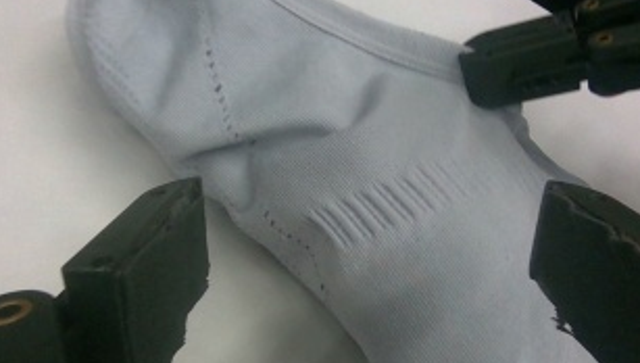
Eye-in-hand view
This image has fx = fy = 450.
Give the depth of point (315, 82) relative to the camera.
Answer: I'd estimate 16.5cm.
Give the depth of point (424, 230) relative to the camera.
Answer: I'd estimate 15.1cm.
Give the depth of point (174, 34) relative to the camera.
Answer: I'd estimate 17.4cm.
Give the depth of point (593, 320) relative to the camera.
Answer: I'd estimate 7.9cm.
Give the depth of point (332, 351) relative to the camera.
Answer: I'd estimate 17.6cm.
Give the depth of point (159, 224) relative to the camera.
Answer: I'd estimate 7.7cm.
